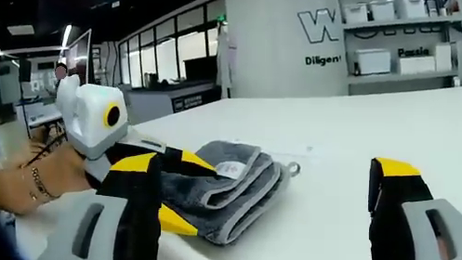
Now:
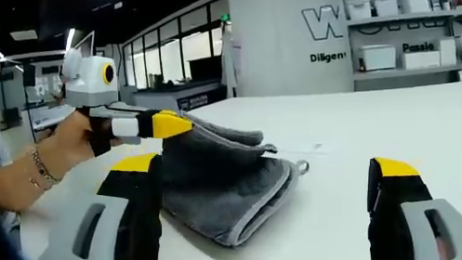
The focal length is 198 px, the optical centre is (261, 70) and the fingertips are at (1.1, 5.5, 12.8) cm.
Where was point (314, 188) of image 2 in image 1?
[305, 190]
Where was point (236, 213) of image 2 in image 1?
[226, 212]
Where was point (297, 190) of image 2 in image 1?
[288, 192]
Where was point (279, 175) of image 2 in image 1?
[269, 177]
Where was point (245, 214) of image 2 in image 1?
[235, 213]
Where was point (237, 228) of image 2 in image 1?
[227, 227]
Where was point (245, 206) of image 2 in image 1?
[235, 206]
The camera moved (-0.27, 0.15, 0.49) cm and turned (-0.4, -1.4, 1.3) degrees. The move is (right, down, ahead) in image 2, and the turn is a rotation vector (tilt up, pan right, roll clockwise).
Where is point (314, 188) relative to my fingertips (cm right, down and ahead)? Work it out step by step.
Same point in image 1: (305, 190)
Lens distortion: too large to triangulate
Depth: about 25.3 cm
Right of the camera: about 8.1 cm
Down from the camera: about 18.0 cm
Offset = (right, down, depth) - fingertips = (8.1, 18.0, 25.3) - (1.1, 5.5, 12.8) = (7.0, 12.5, 12.5) cm
Between the fingers? no
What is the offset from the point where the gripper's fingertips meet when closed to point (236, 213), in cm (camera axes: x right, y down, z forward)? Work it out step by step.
Same point in image 1: (226, 212)
Lens distortion: too large to triangulate
Depth: about 18.1 cm
Right of the camera: about -2.8 cm
Down from the camera: about 16.3 cm
Offset = (right, down, depth) - fingertips = (-2.8, 16.3, 18.1) - (1.1, 5.5, 12.8) = (-3.9, 10.8, 5.3) cm
Between the fingers? no
